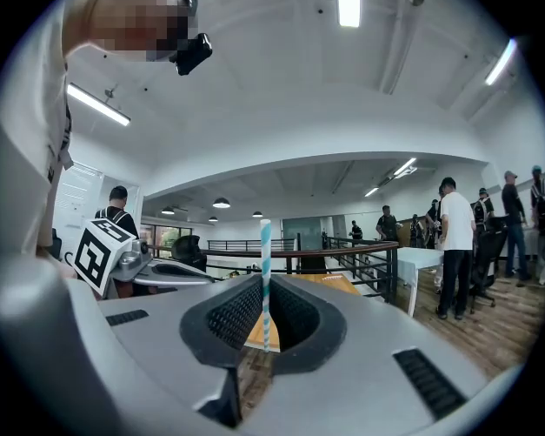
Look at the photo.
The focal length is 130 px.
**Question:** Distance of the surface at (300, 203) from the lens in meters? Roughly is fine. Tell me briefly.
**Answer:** 7.3 m.

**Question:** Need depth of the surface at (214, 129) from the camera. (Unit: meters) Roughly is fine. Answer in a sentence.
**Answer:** The depth is 2.1 m.

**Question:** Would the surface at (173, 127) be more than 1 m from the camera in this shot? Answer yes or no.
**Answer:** Yes.

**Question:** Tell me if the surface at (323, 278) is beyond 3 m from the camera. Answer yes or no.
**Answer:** No.

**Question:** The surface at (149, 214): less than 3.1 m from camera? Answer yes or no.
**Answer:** No.

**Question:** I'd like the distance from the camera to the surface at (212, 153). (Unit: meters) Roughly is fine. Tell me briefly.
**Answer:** Looks like 2.0 m.

